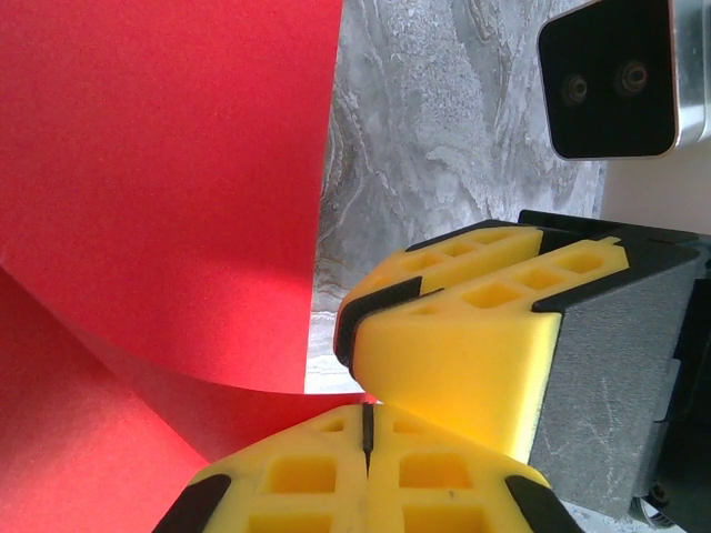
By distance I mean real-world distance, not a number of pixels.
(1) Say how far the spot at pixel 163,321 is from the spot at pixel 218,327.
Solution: 1.6 centimeters
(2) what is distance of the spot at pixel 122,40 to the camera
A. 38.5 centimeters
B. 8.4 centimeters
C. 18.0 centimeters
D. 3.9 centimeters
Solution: B.
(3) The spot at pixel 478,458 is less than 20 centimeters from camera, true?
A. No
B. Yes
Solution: B.
